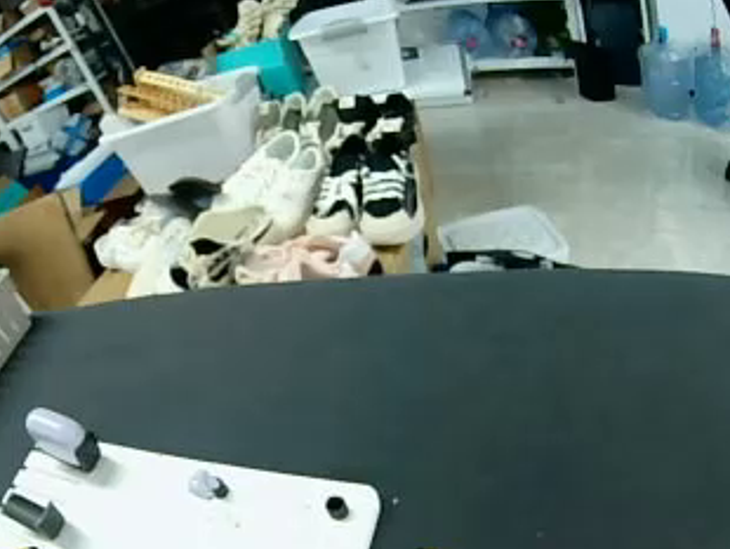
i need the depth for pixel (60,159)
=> 3.01 meters
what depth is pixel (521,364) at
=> 0.33 meters
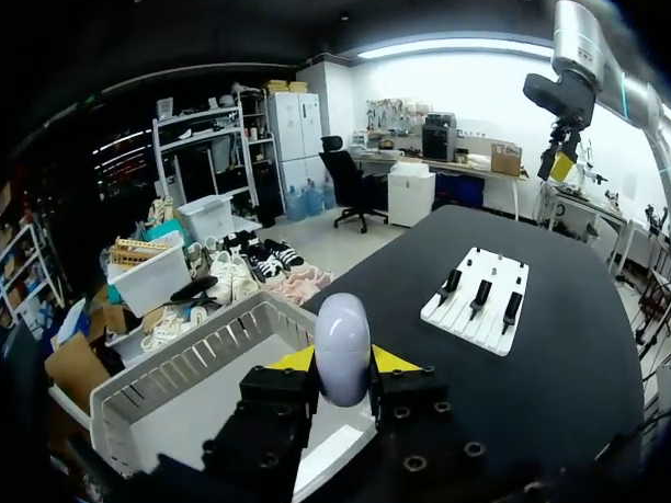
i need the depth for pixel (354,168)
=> 2.17 meters
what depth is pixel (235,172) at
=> 2.85 meters
